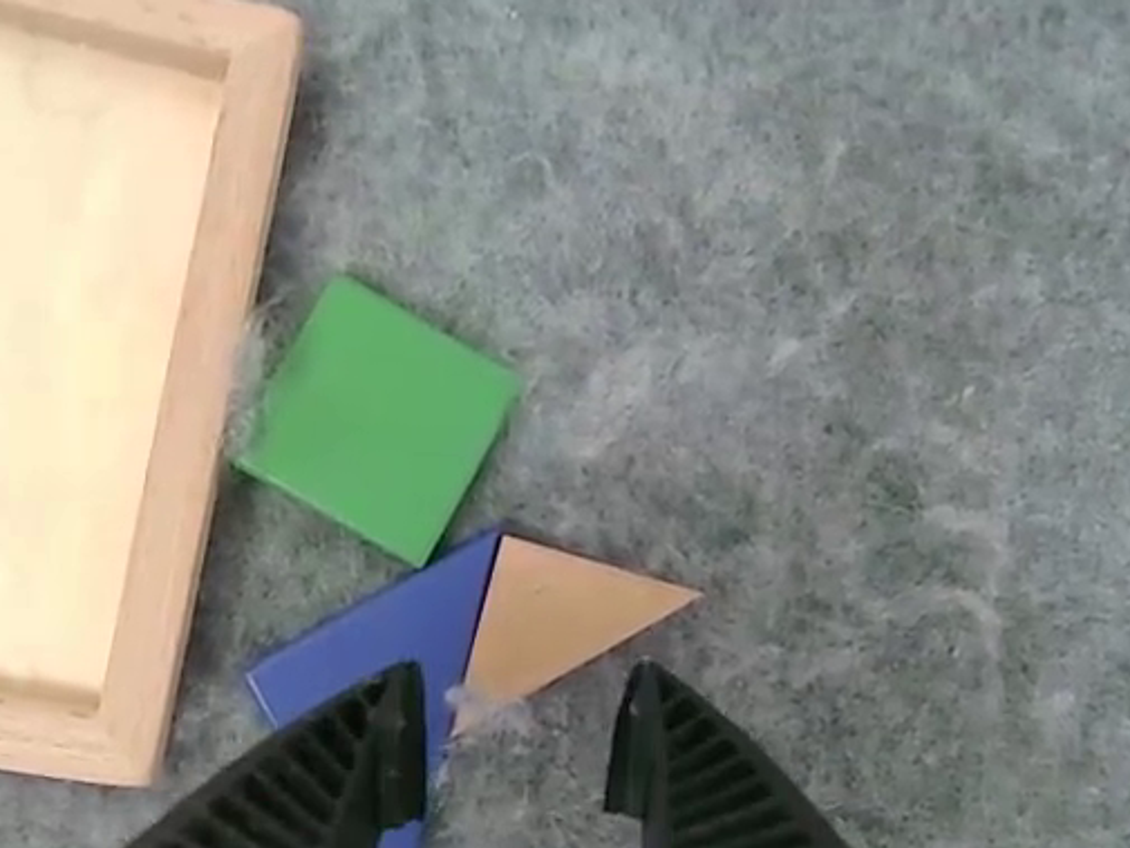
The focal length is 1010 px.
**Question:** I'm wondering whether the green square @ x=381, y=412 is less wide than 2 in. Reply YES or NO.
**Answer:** YES

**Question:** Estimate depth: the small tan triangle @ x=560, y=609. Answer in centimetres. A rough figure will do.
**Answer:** 17 cm

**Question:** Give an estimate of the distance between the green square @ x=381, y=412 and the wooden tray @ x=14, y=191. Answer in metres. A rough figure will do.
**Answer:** 0.07 m

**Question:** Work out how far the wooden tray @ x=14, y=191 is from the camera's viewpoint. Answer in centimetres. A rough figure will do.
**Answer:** 16 cm

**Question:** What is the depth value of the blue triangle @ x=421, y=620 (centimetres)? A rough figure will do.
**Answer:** 16 cm

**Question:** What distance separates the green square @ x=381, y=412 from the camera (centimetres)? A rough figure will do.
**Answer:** 16 cm

